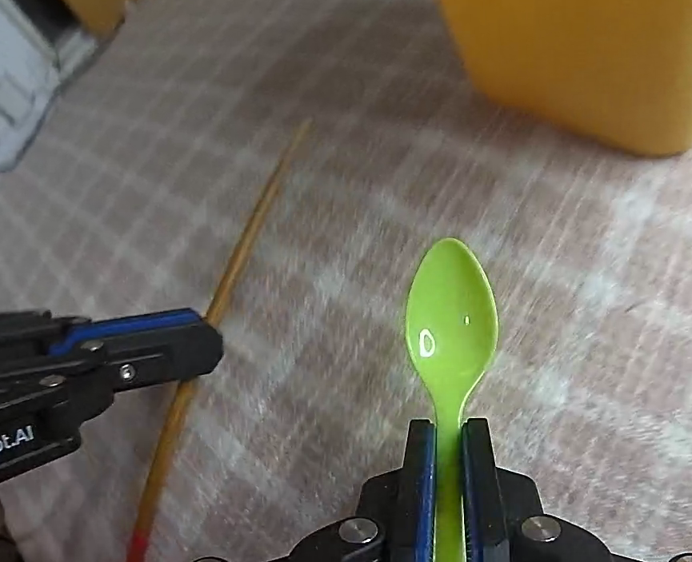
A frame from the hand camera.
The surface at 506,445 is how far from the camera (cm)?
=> Looks like 14.4 cm.
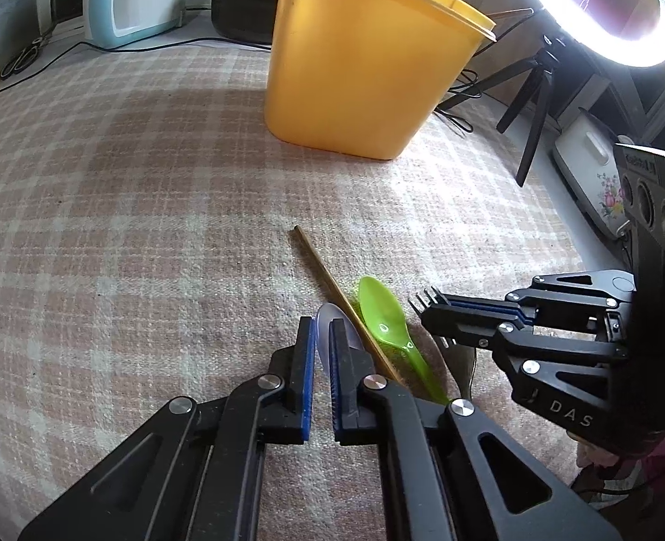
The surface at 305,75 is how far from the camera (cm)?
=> Looks like 13.9 cm.
